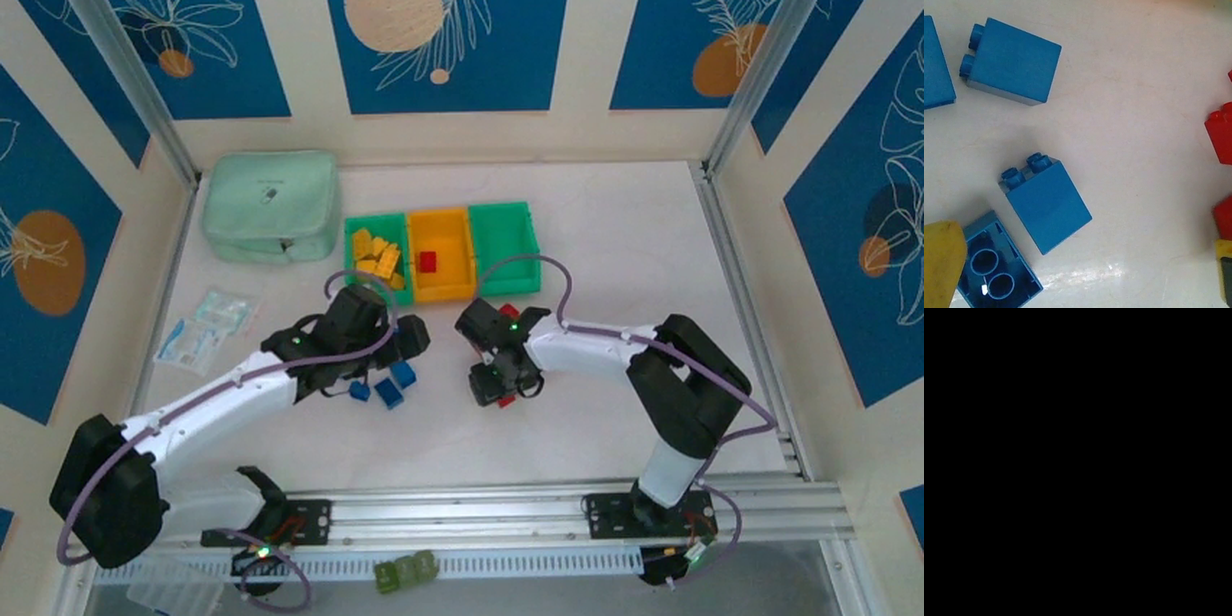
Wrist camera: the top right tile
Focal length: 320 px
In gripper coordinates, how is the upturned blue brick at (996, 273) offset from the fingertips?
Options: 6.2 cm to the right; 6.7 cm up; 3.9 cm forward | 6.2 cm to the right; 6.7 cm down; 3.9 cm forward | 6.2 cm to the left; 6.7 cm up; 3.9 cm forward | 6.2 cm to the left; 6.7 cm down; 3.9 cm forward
6.2 cm to the left; 6.7 cm down; 3.9 cm forward
